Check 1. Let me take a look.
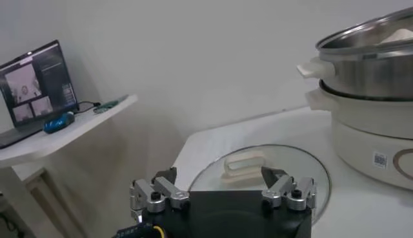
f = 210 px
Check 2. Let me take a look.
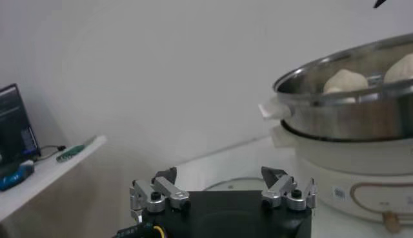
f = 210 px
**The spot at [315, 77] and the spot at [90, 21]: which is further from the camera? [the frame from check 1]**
The spot at [90, 21] is more distant.

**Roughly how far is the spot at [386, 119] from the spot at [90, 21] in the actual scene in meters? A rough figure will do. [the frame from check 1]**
Around 0.86 m.

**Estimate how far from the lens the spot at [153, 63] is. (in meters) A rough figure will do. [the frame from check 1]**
About 0.74 m.

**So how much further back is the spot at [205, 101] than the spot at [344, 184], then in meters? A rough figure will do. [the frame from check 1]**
My estimate is 0.40 m.

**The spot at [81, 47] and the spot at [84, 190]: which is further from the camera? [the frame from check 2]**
the spot at [84, 190]

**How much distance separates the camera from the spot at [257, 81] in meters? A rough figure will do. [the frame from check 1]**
It's roughly 0.69 m from the lens.

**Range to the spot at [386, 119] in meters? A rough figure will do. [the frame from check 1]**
Maybe 0.29 m.

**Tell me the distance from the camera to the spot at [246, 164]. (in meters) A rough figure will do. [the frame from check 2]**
Close to 0.61 m.

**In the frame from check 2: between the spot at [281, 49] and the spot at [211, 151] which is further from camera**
The spot at [211, 151] is the more distant one.

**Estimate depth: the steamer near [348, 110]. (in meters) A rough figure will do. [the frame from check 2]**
Somewhere near 0.27 m.

